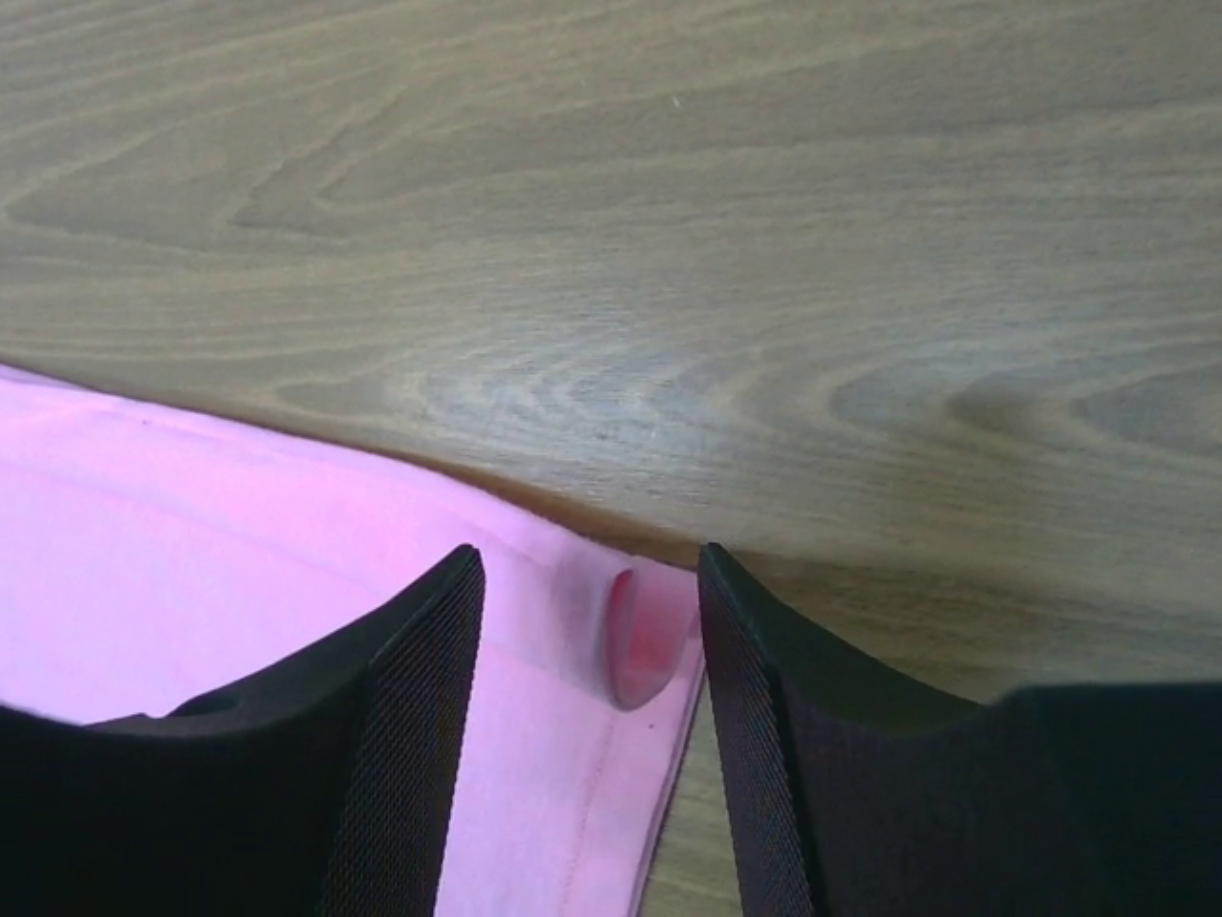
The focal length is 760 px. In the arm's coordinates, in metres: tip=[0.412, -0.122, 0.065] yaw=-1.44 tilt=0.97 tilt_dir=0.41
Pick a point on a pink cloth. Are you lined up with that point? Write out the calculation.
Pink cloth: pixel (180, 549)
Where the gripper would land, going straight down: (666, 546)
Gap right in the image ≈ -0.181 m
Gap up in the image ≈ -0.002 m
Image right, in the arm's axes = (cos(yaw), sin(yaw)) = (cos(-1.44), sin(-1.44)) = (0.130, -0.991)
Image up, in the arm's axes = (-sin(yaw), cos(yaw)) = (0.991, 0.130)
Move = gap right × image right + gap up × image up = -0.181 × (0.130, -0.991) + (-0.002) × (0.991, 0.130) = (-0.026, 0.179) m
New position = tip + move = (0.412, -0.122) + (-0.026, 0.179) = (0.386, 0.057) m
Distance to move = √((-0.026)² + 0.179²) = 0.181 m
Lined up (within 0.02 m)? 0.181 ≥ 0.02, so no
